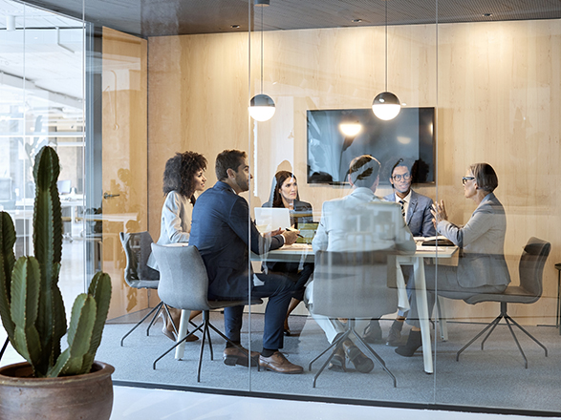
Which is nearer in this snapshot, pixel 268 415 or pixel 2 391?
pixel 2 391

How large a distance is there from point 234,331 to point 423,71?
1.85m

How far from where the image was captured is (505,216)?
3.25 meters

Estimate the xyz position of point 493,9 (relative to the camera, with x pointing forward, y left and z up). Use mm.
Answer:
(3245, -1156, 1091)

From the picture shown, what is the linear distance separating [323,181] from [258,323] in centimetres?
92

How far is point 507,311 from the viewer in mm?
3265

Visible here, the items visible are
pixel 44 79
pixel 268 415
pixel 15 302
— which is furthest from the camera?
pixel 44 79

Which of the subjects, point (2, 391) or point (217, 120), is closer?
point (2, 391)

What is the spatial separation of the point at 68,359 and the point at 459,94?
2374 mm

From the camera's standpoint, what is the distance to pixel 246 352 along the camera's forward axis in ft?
11.7

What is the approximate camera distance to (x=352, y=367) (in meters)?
3.41

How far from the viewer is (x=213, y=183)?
3551mm

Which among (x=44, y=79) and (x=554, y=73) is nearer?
(x=554, y=73)

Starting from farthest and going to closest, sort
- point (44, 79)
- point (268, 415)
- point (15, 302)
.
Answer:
1. point (44, 79)
2. point (268, 415)
3. point (15, 302)

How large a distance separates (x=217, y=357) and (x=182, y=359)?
24cm

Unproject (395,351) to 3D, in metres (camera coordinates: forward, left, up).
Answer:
(3.33, -0.64, -0.79)

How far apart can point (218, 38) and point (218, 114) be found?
0.45m

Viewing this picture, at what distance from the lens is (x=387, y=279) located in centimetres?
331

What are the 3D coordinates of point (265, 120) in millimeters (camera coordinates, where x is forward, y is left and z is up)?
(3500, 89, 520)

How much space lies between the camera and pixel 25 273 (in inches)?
95.6

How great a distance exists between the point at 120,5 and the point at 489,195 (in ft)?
8.28

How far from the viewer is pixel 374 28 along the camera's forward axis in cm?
334

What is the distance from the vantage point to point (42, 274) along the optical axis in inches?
105
